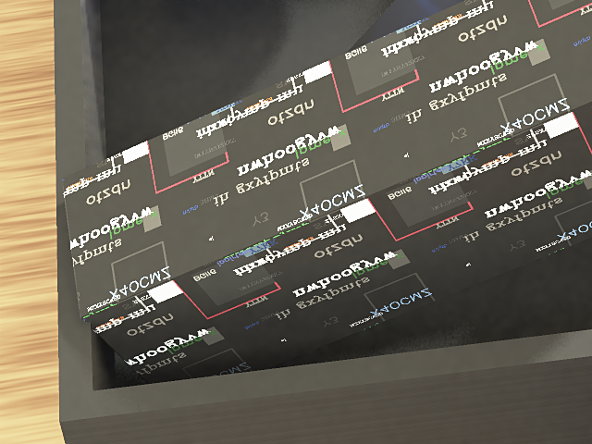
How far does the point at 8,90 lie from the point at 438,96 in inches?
11.10

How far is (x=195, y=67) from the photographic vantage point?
795 mm

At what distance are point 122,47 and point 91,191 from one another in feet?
0.654

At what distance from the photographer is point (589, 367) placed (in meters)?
0.575

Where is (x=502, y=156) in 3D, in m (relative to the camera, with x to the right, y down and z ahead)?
(0.068, -0.021, 0.567)

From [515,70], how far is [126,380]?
202 mm

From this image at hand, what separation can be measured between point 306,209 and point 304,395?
6.2 cm

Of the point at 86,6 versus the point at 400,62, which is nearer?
the point at 400,62

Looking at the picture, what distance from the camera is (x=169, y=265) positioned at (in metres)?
0.588

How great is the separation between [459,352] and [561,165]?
0.071 m

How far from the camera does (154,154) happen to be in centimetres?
61.9

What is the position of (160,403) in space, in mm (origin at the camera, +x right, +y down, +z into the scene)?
(-44, 60, 568)

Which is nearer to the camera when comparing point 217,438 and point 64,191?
point 217,438

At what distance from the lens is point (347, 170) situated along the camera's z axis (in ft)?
1.899

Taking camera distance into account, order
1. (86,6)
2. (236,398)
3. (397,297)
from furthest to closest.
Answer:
(86,6)
(397,297)
(236,398)

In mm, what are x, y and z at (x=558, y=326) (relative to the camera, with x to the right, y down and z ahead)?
(102, 41, 674)

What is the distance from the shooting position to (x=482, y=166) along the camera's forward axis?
569mm

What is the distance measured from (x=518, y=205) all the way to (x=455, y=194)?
25mm

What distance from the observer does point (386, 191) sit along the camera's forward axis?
570 mm

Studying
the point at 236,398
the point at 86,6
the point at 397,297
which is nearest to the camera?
the point at 236,398

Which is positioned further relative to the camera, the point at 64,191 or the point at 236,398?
the point at 64,191

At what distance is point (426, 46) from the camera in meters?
0.594

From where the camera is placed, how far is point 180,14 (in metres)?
0.822
